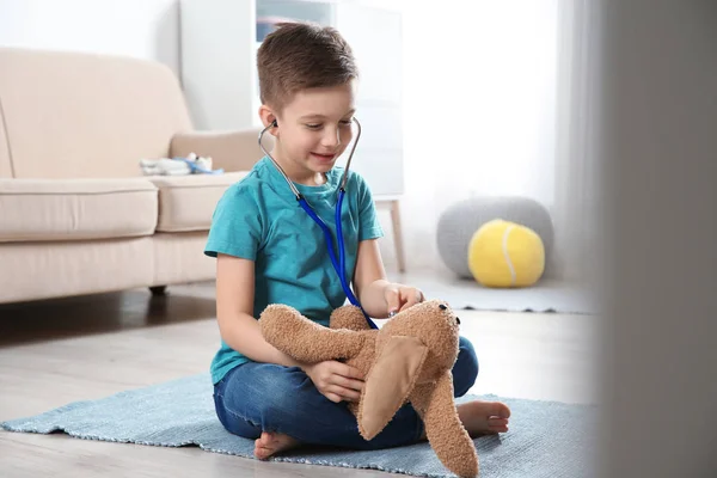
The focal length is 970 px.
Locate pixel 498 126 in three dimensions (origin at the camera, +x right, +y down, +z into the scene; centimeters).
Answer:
(54, -44, 373)

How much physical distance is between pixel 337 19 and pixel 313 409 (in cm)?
283

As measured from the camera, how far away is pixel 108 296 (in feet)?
10.7

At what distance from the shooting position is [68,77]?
3.13m

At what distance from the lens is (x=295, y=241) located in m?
1.33

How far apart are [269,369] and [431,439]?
271 mm

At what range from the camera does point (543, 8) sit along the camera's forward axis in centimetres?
360

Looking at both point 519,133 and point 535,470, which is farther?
point 519,133

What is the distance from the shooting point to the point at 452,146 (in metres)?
3.90

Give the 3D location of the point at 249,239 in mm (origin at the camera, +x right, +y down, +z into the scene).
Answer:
(-146, 1, 1293)

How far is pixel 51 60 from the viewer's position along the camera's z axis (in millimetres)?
3113

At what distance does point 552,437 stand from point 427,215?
9.23 feet

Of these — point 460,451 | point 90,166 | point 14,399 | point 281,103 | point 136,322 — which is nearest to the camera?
point 460,451

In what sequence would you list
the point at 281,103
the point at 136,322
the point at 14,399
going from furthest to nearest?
1. the point at 136,322
2. the point at 14,399
3. the point at 281,103

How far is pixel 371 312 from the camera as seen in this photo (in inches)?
52.9

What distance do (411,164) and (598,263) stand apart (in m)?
3.93

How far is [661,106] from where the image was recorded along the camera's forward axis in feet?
0.67

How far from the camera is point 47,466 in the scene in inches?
48.3

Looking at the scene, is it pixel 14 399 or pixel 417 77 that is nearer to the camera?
pixel 14 399

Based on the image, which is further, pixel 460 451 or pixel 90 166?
pixel 90 166

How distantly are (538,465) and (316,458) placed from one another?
280mm

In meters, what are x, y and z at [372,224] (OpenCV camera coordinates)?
(0.02, -0.02, 1.41)

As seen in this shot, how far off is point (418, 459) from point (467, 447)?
0.52 feet
